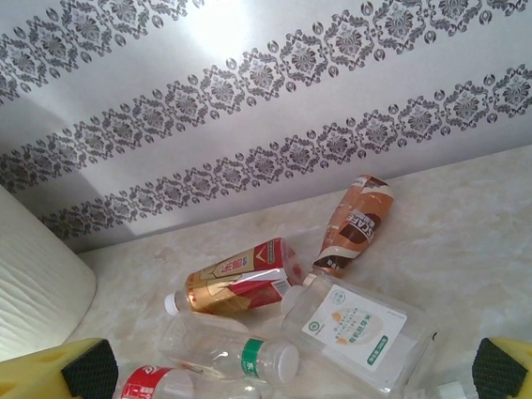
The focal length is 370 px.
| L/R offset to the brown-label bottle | right by 0.08 metres |
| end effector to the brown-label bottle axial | 0.33 metres |
